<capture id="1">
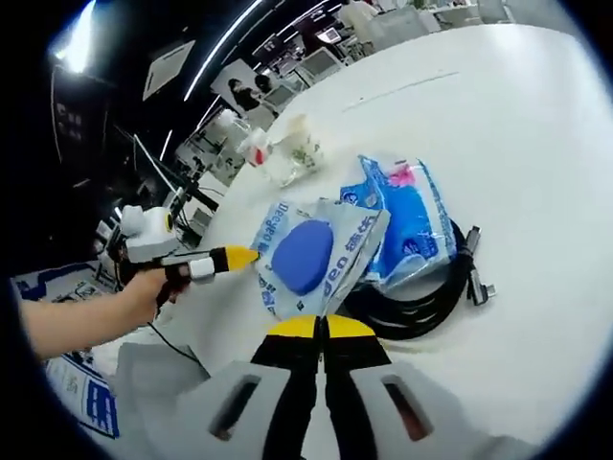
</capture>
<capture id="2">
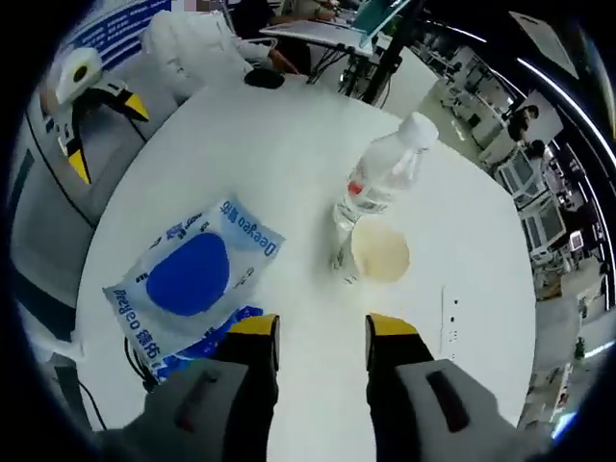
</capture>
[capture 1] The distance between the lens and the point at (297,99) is 90.7 cm.
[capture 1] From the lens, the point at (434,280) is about 12.9 cm away.
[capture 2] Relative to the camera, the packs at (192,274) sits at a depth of 18.4 cm.
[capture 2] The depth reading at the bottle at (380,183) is 18.5 cm.
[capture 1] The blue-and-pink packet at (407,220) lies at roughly 14.7 cm from the camera.
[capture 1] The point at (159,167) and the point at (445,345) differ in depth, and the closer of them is the point at (445,345).
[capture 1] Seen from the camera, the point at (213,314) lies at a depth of 29.5 cm.
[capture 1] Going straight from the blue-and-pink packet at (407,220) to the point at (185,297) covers 54.2 cm.
